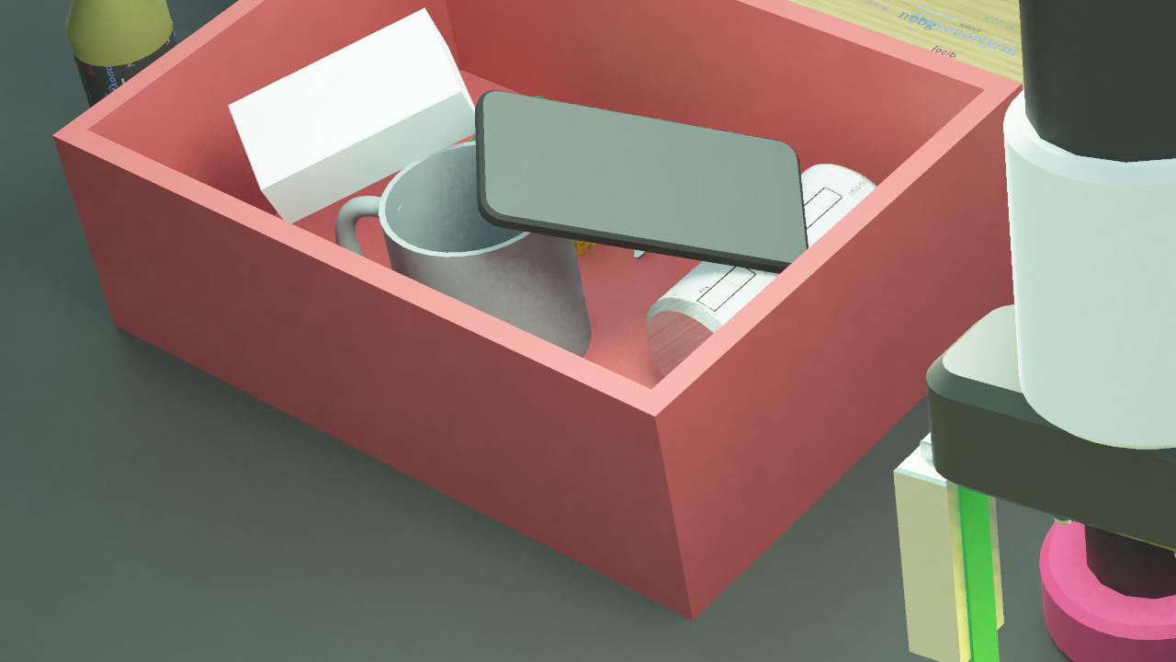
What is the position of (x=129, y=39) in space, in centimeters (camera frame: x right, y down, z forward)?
(-23.5, -14.9, 161.7)

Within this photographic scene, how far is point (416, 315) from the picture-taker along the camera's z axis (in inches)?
54.15

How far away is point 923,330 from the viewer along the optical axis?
143.4cm

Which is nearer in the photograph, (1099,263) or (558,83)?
(1099,263)

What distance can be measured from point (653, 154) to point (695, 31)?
12.4cm

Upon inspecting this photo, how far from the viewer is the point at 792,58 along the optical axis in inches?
59.29

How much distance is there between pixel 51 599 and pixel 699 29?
1.361ft

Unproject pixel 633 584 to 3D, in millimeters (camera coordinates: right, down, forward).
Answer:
(20, 111, 1385)

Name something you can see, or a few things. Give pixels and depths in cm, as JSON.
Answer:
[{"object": "box", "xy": [355, 117], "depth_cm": 147.1}]

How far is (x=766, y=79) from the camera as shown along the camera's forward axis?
5.017 ft

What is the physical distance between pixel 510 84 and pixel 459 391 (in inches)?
13.08

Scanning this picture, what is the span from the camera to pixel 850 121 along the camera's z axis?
4.936 ft

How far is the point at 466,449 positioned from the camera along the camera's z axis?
1.416 m

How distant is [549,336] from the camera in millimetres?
1479

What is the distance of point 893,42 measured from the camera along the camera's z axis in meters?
1.463

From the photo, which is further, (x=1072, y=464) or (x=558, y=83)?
(x=558, y=83)

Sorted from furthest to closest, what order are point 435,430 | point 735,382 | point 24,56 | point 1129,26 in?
1. point 24,56
2. point 435,430
3. point 735,382
4. point 1129,26

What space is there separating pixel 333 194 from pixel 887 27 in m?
1.425
